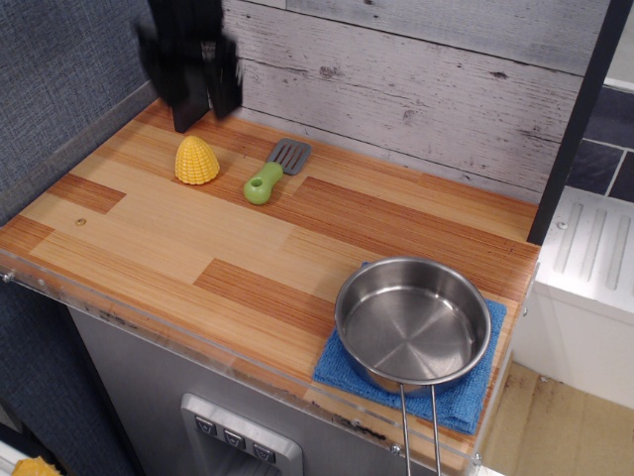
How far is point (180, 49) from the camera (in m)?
0.463
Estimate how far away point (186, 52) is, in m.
0.458
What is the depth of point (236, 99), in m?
0.471
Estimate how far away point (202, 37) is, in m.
0.429
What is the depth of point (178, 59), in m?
0.459
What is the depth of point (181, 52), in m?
0.459
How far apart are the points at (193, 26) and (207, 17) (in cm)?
1.5
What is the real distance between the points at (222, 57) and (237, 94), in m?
0.041
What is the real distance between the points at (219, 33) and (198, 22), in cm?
2.1
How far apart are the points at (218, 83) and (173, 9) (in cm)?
5.8
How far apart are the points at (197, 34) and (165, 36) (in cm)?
2.5
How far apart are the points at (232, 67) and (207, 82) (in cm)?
2.4
